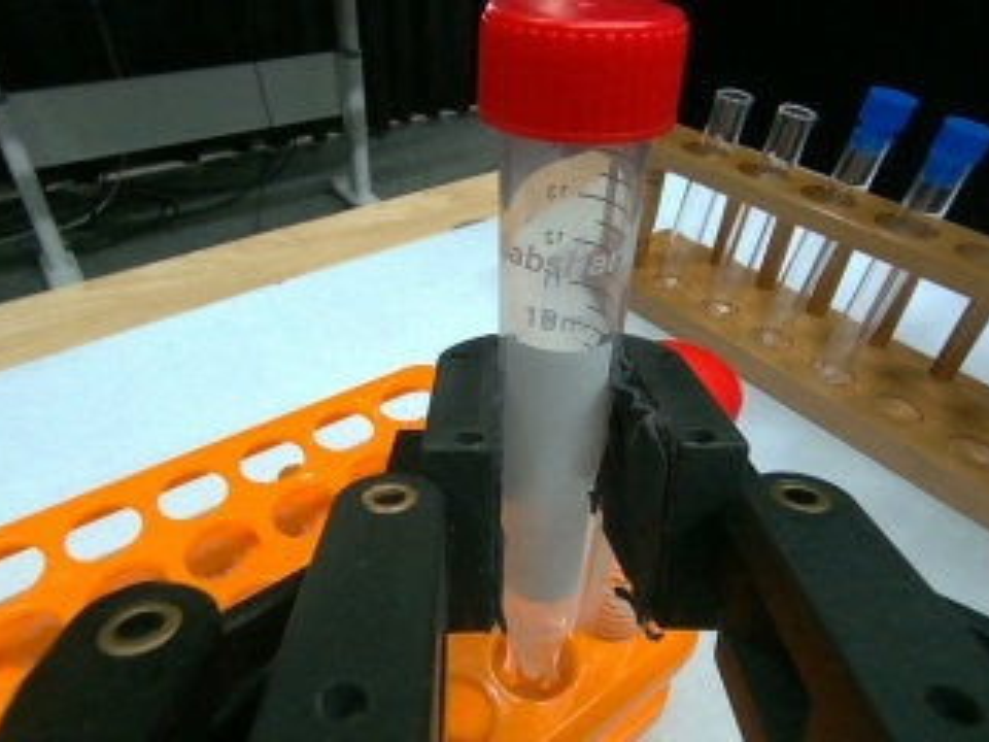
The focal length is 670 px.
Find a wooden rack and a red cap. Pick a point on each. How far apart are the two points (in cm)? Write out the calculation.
Wooden rack: pixel (962, 437), depth ≈ 26.2 cm
Red cap: pixel (579, 57), depth ≈ 5.7 cm
Difference across the image ≈ 18.6 cm
Depth difference = 26.2 - 5.7 = 20.5 cm
Total distance = √(difference across the image² + depth difference²) = √(18.6² + 20.5²) = 27.7 cm
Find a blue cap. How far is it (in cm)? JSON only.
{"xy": [962, 143], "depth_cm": 22.4}
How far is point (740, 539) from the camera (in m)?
0.061
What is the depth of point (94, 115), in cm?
140.3
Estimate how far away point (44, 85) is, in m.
1.589
